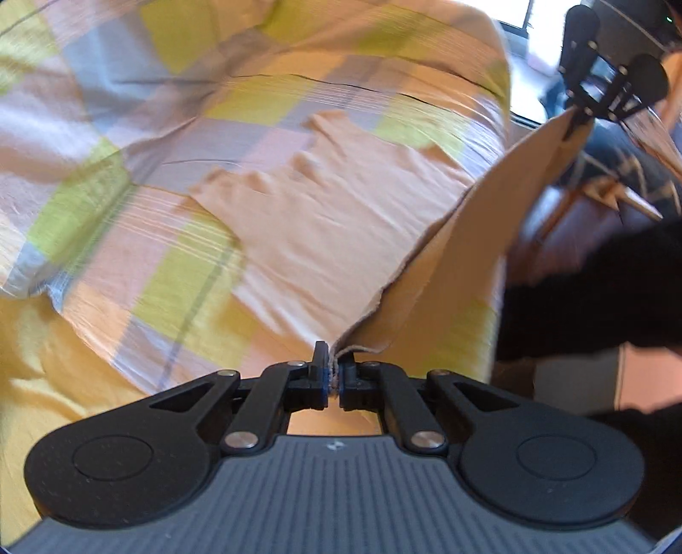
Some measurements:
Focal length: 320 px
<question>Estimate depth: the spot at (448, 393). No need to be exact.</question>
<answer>8 cm</answer>
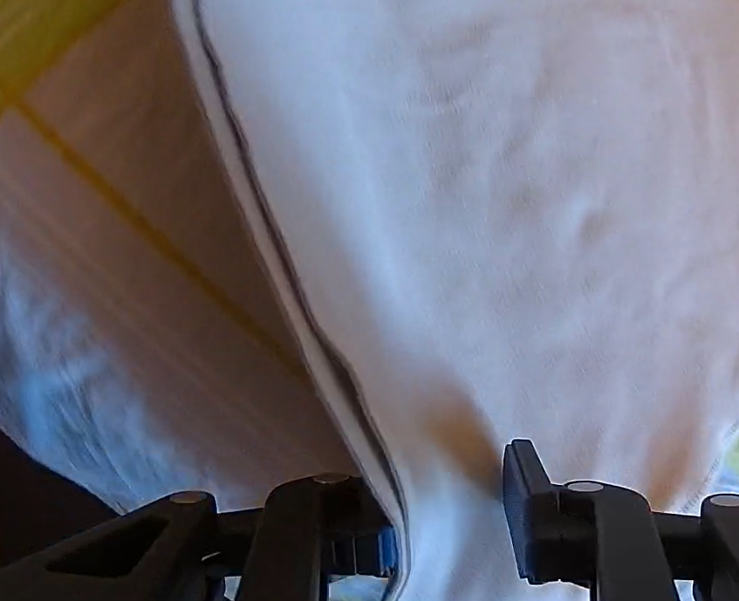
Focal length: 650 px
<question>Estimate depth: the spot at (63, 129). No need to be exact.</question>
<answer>15 cm</answer>
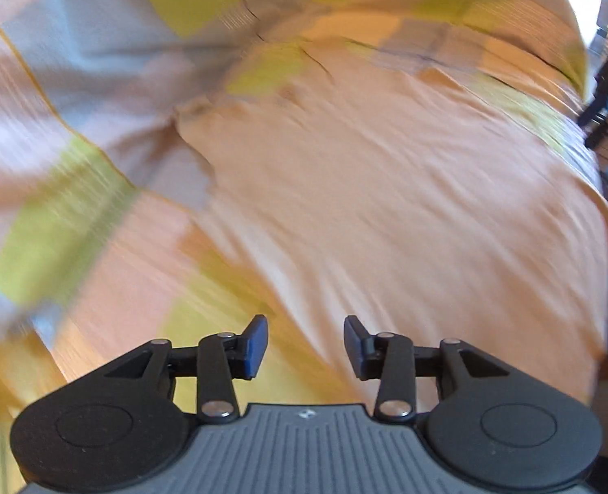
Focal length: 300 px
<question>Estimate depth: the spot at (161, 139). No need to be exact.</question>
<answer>33 cm</answer>
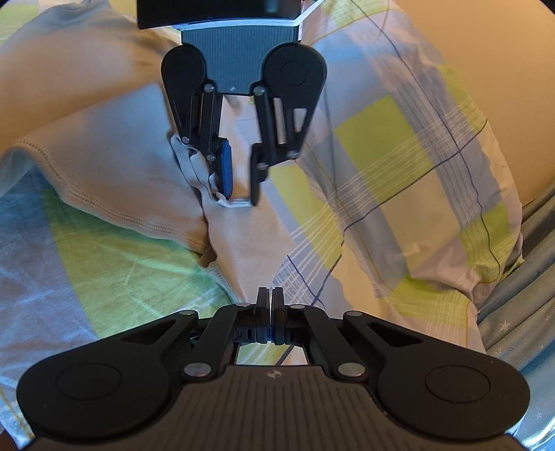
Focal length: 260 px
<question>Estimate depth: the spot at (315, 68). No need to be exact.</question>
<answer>12 cm</answer>
